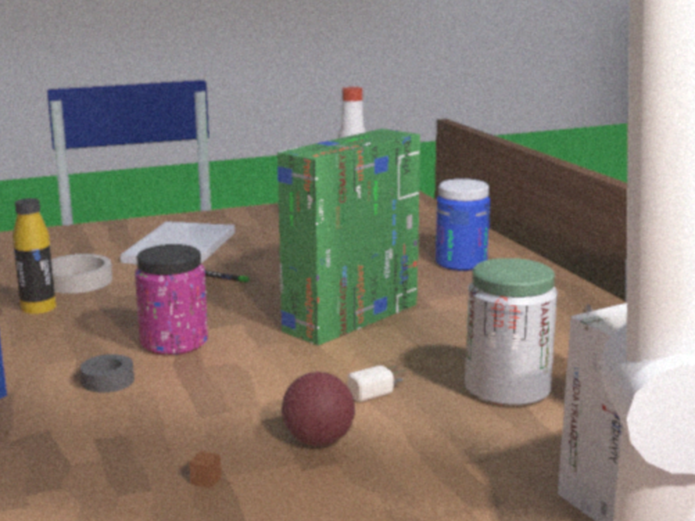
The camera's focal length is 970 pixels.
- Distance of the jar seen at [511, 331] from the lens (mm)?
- ~933 mm
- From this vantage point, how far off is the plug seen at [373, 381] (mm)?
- ~965 mm
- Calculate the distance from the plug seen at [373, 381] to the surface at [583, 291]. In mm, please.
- ~416 mm
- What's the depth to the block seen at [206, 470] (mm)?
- ~810 mm
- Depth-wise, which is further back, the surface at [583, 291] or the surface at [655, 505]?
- the surface at [583, 291]
